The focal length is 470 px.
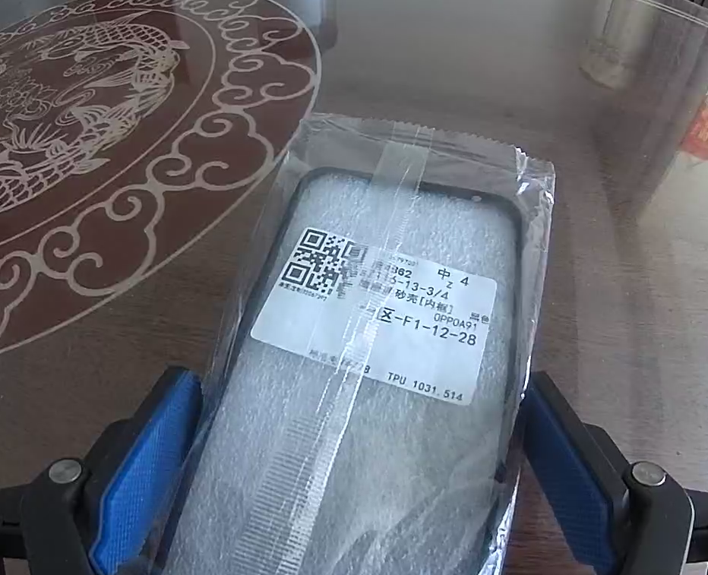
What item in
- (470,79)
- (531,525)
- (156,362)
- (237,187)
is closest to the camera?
(531,525)

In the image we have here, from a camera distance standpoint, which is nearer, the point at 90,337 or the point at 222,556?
the point at 222,556

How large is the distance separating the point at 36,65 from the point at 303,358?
0.29 m

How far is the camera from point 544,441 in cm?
9.0

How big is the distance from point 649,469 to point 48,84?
321mm

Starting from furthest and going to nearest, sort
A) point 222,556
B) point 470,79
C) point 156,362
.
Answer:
point 470,79 > point 156,362 > point 222,556

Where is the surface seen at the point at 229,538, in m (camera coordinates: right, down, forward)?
(-0.026, 0.053, 0.086)

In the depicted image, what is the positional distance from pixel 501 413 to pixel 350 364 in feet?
0.12

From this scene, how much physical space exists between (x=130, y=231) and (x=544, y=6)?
31.4 cm

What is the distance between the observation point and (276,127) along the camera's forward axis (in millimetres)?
187

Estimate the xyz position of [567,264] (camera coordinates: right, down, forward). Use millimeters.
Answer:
(74, -7, 150)

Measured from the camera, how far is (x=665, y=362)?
0.13m

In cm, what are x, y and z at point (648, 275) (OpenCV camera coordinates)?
(10.8, -0.3, 14.7)

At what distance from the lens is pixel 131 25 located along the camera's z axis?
0.26 m

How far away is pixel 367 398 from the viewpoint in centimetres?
10.4

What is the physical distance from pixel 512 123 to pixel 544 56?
8.2 cm

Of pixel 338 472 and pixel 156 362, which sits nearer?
pixel 338 472

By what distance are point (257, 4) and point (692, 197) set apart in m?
0.28

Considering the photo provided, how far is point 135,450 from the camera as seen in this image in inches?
3.00

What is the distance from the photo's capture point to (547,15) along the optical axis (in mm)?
268

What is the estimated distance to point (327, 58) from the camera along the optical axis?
220mm

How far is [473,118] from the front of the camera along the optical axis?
19.3 centimetres
